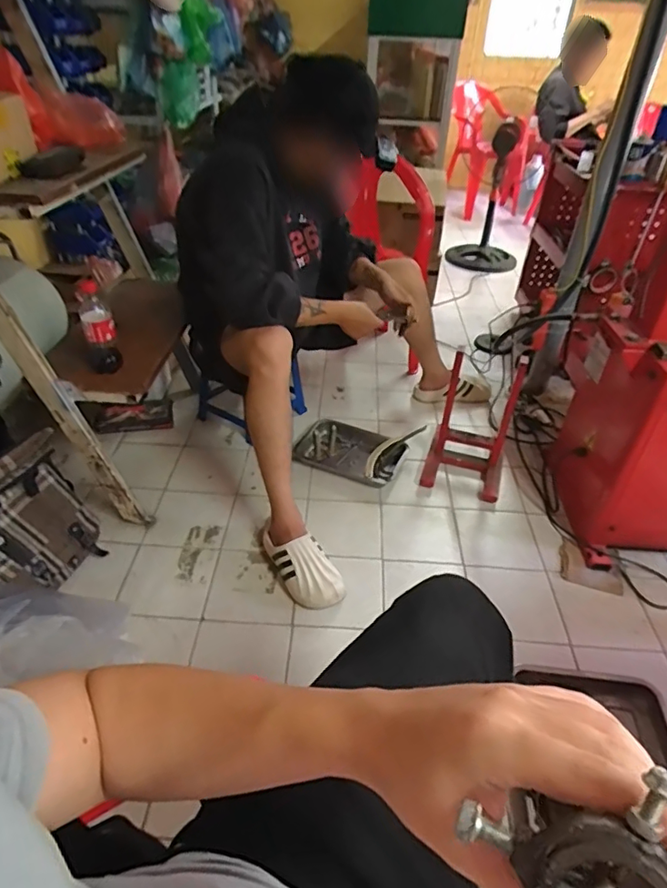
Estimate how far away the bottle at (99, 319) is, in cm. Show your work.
Endpoints: (87, 277), (110, 373)
Physical size ≈ 20.6 cm
Size in the image = √((110 - 87)² + (373 - 277)²) = 99 px
Focal length ≈ 530 px
Depth = focal length · physical size / size in the image = 530 · 20.6 / 99 = 110.3 cm
